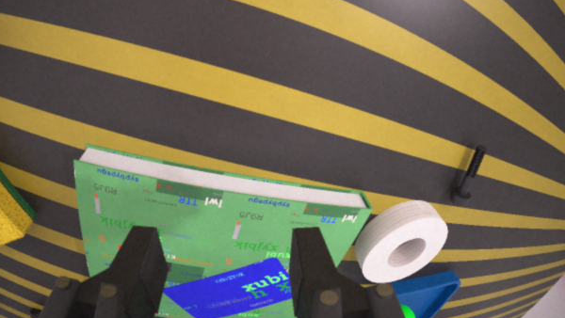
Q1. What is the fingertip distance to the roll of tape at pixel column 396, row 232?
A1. 0.130 m

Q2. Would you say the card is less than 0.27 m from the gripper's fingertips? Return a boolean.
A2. true

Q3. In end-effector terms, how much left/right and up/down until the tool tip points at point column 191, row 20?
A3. left 0.017 m / up 0.071 m

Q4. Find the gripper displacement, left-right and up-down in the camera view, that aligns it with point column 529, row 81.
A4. right 0.210 m / up 0.045 m

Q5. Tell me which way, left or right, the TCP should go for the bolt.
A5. right

